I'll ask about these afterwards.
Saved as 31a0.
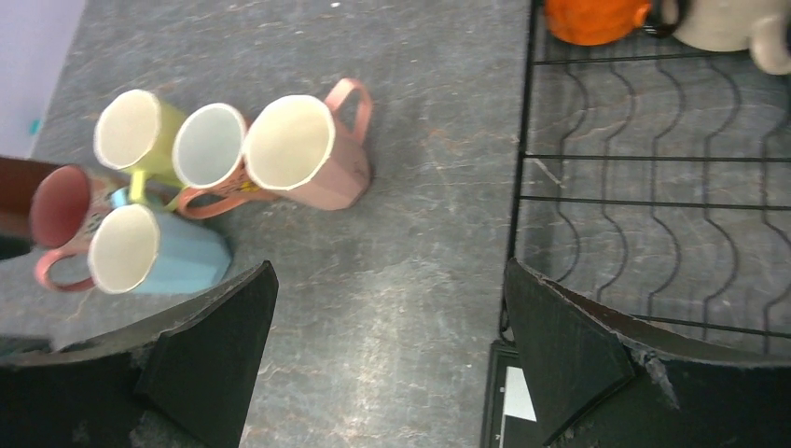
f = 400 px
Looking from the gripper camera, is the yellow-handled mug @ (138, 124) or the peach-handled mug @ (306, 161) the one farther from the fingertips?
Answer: the yellow-handled mug
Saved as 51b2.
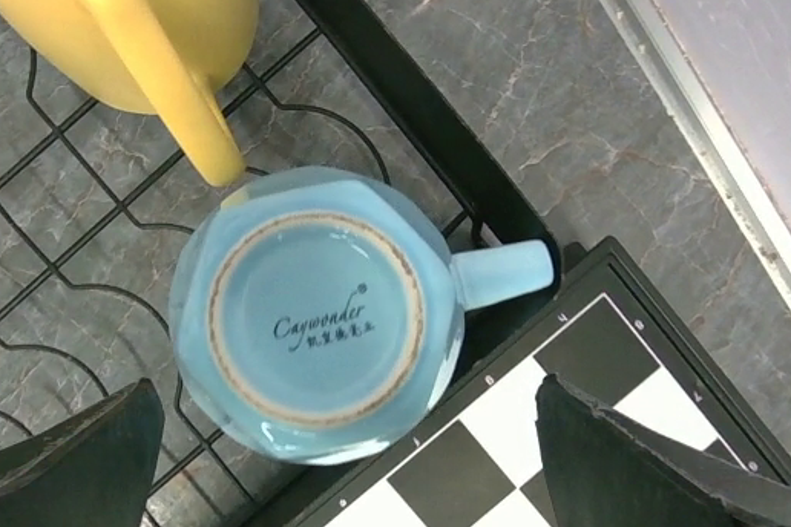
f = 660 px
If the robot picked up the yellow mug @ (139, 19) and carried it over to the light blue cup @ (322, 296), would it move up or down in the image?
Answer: down
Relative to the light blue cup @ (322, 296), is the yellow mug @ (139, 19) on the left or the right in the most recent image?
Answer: left
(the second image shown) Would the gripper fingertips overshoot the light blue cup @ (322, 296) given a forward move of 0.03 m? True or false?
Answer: true
